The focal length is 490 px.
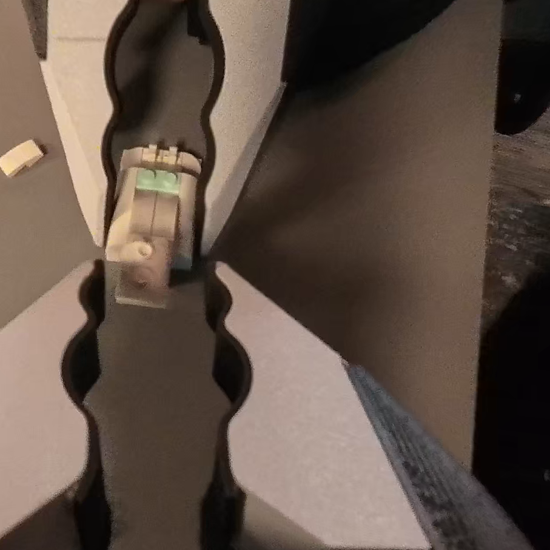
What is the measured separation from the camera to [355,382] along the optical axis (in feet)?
0.313

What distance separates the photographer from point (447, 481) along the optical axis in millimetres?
78

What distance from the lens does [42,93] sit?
7.81 inches

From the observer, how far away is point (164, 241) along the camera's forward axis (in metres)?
0.158

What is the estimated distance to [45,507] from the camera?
5.9 cm

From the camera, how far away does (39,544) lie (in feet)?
0.188

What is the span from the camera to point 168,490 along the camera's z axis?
15.5cm

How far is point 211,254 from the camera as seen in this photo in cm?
19.1

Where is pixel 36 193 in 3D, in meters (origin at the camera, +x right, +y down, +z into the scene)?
(-0.096, -0.032, 0.181)

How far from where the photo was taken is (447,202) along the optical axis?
8.93 inches
